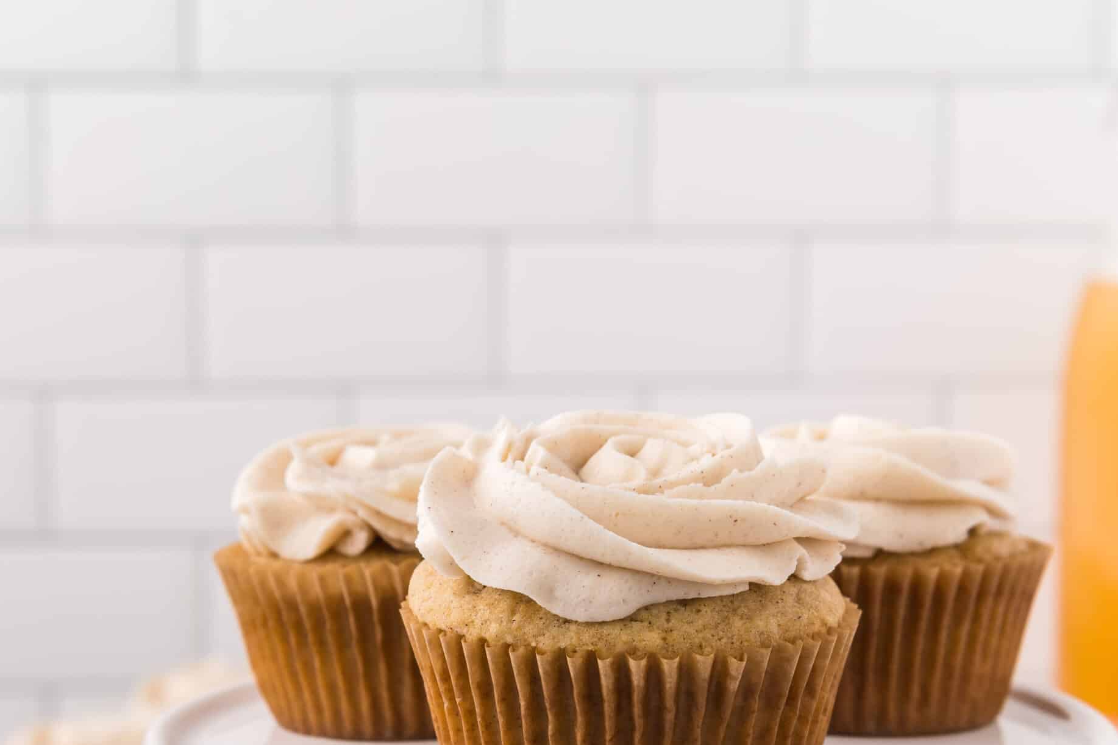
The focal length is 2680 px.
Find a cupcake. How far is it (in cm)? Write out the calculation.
Location: (627, 621)
Endpoints: (418, 540), (833, 699)
Span in the image = sqrt((833 - 418)**2 + (699 - 540)**2) = 444 px
Real span ~ 7.3 cm
Depth = focal length * real span / span in the image = 2680 * 7.3 / 444 = 44.1 cm
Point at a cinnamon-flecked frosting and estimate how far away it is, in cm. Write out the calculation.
Location: (627, 510)
Endpoints: (421, 510), (851, 517)
Span in the image = sqrt((851 - 421)**2 + (517 - 510)**2) = 430 px
Real span ~ 7.0 cm
Depth = focal length * real span / span in the image = 2680 * 7.0 / 430 = 43.6 cm
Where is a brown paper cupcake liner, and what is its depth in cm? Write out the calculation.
Location: (630, 731)
Endpoints: (436, 727), (823, 734)
Span in the image = sqrt((823 - 436)**2 + (734 - 727)**2) = 387 px
Real span ~ 6.4 cm
Depth = focal length * real span / span in the image = 2680 * 6.4 / 387 = 44.3 cm
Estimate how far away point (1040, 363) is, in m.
0.868
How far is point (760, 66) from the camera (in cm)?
84.7
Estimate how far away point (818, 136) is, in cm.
85.0
